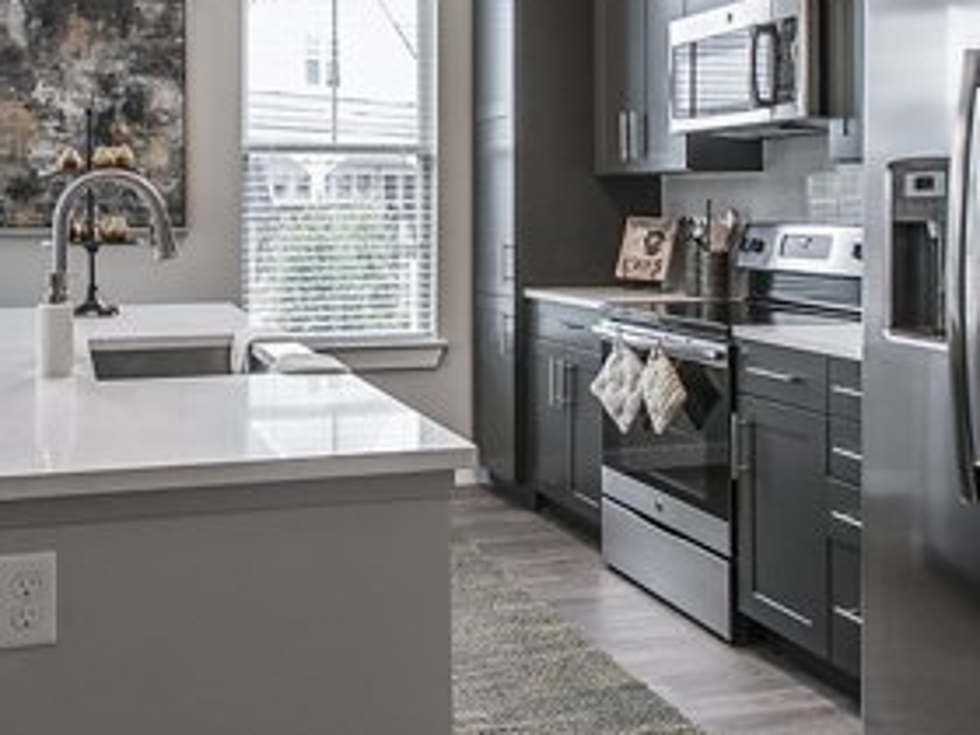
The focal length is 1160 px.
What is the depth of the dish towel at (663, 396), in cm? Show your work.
Edge pixels: (649, 352), (675, 421)
True span: about 23.3 cm
Span in pixels = sqrt((675 - 649)^2 + (421 - 352)^2) = 74 px
Depth = focal length * true span / span in pixels = 1160 * 23.3 / 74 = 365.2 cm
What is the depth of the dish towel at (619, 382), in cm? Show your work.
Edge pixels: (619, 342), (620, 431)
True span: about 30.1 cm
Span in pixels = sqrt((620 - 619)^2 + (431 - 342)^2) = 89 px
Depth = focal length * true span / span in pixels = 1160 * 30.1 / 89 = 392.3 cm
